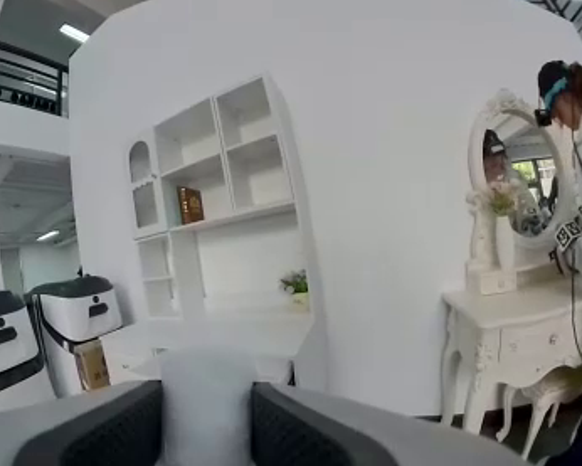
What's the camera's distance to pixel [95, 375] in m?

0.95 m

closer to camera: pixel [15, 195] or pixel [116, 63]?

pixel [116, 63]

Who is nearer to the camera, pixel [428, 349] or pixel [138, 318]?

pixel [428, 349]

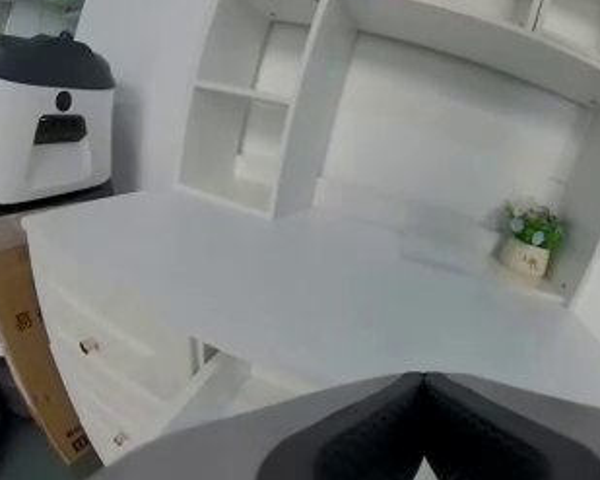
What's the camera's distance to pixel [488, 98] in m?

0.60 m

closer to camera: pixel [445, 47] or pixel [356, 199]?

pixel [445, 47]

Who is nearer to the camera, pixel [148, 166] or pixel [226, 228]?

pixel [226, 228]

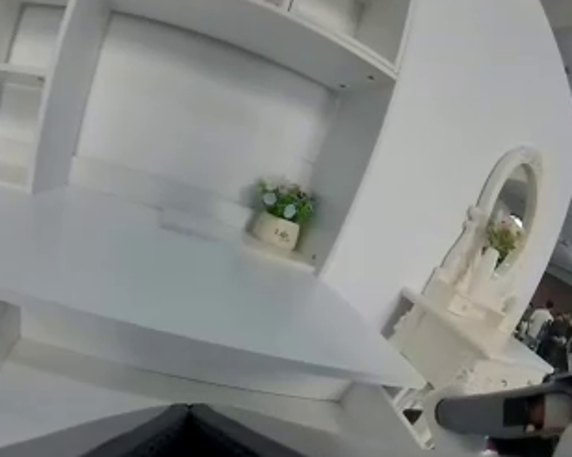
What's the camera's distance to pixel [236, 331] in m?

0.30 m

closer to camera: pixel [279, 156] or pixel [411, 318]?

pixel [279, 156]

Who is nearer to the camera, pixel [350, 394] or pixel [238, 106]?

pixel [350, 394]

